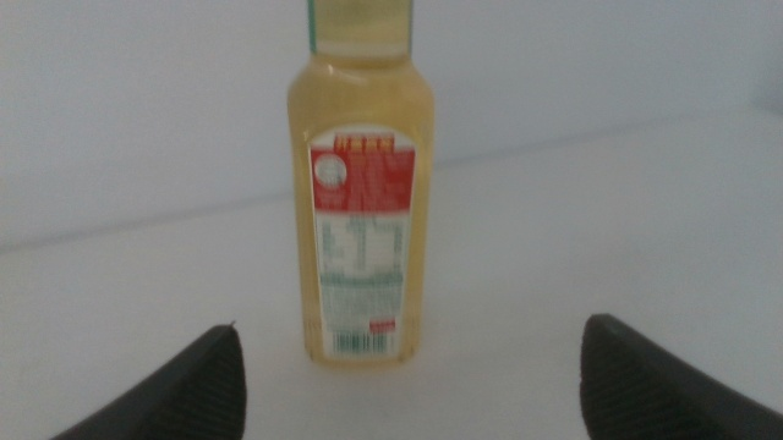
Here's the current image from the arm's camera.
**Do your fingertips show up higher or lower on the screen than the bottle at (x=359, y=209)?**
The fingertips are lower in the camera image.

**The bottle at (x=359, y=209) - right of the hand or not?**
no

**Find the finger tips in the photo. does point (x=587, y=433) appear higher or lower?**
In the photo, point (x=587, y=433) appears lower than the finger tips.

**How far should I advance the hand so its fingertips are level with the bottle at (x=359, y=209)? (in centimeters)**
The approach-axis offset between the TCP and the bottle at (x=359, y=209) is 11.4 cm.

